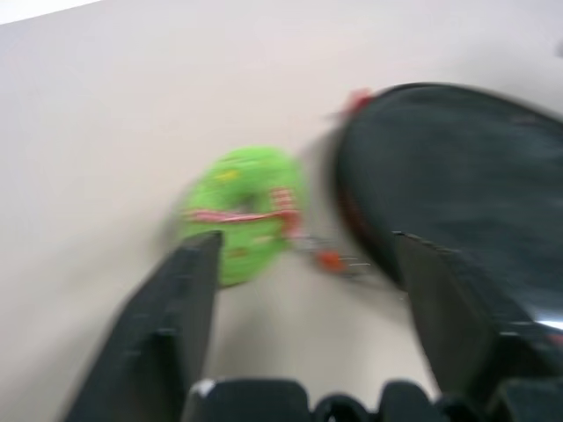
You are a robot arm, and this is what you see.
1. How far back from the lens is the surface at (354,312)?
15.0cm.
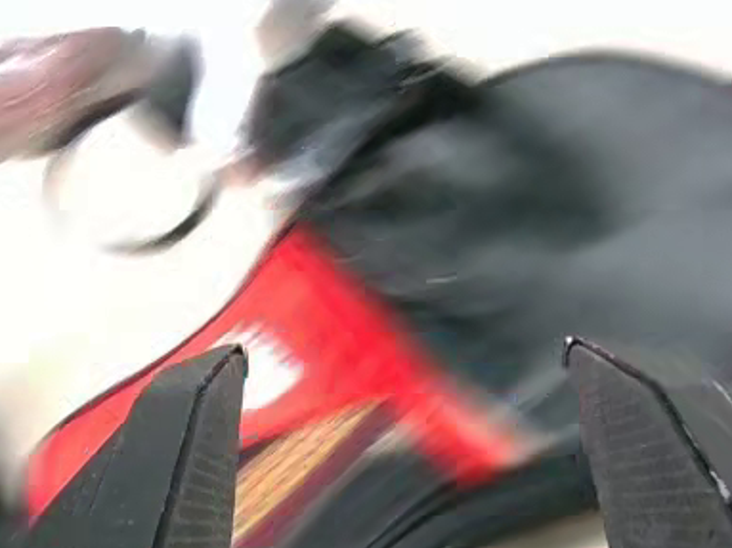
2. How far back from the lens is the surface at (339,212)?
26.8cm.
